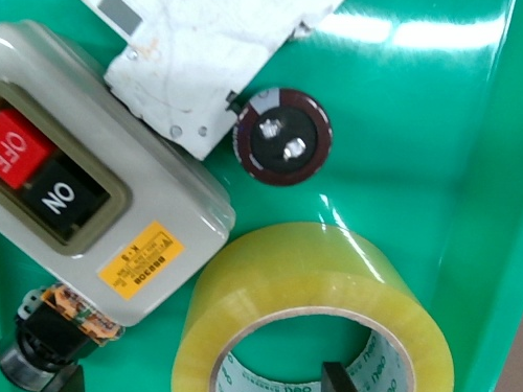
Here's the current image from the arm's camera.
- How should I move — left/right, up/down — so the gripper aims at the grey switch box near (64, 173) in mm? Count right and down as positive.
= -41, -80
- Where along the depth axis is the grey switch box near (64, 173), counting from the camera in mm?
= 125
